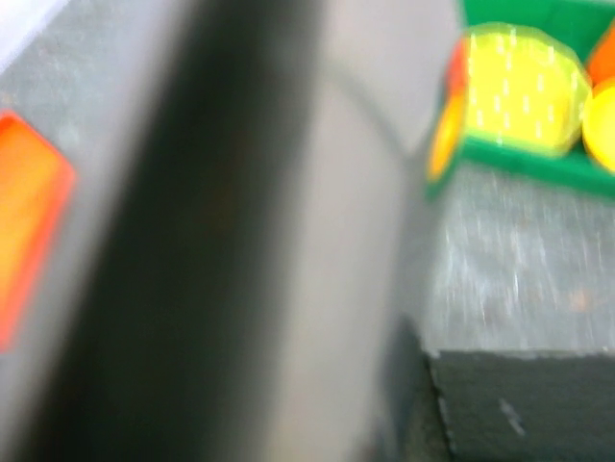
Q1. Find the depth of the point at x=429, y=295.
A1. The camera sees the point at x=429, y=295 at a depth of 0.395 m.

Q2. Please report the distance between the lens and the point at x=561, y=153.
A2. The point at x=561, y=153 lies at roughly 0.424 m from the camera.

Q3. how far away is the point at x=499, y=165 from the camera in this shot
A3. The point at x=499, y=165 appears at a camera distance of 0.414 m.

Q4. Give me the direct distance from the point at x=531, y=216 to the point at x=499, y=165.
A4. The point at x=531, y=216 and the point at x=499, y=165 are 0.068 m apart.

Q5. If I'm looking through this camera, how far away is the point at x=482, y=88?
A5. From the viewpoint of this photo, the point at x=482, y=88 is 0.468 m away.

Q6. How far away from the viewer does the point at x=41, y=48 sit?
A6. From where the picture was taken, the point at x=41, y=48 is about 0.579 m away.

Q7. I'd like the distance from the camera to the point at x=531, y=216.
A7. The point at x=531, y=216 has a depth from the camera of 0.417 m.

